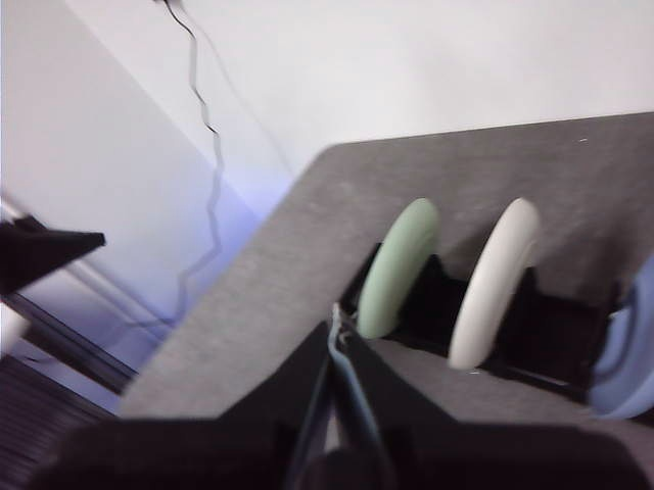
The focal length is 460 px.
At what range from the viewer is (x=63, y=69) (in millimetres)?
1204

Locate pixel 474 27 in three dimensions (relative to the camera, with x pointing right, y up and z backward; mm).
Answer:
(220, 342, -731)

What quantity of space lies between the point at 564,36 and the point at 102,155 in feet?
3.810

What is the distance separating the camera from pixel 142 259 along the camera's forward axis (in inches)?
55.04

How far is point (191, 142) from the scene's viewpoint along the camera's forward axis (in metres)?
1.451

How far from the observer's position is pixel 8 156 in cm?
115.5

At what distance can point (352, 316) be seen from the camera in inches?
26.22

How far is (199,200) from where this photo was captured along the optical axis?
1490 millimetres

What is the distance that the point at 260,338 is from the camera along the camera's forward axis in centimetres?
82.1

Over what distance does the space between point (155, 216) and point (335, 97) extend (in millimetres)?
709

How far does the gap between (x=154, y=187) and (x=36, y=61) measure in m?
0.426

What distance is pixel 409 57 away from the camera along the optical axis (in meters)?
0.847

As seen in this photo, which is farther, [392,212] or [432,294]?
[392,212]

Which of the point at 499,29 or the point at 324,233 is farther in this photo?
the point at 324,233

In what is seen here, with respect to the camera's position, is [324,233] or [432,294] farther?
[324,233]

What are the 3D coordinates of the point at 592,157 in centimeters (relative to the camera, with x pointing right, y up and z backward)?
(38.7, 13.0, -69.9)

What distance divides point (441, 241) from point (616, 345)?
31.0cm
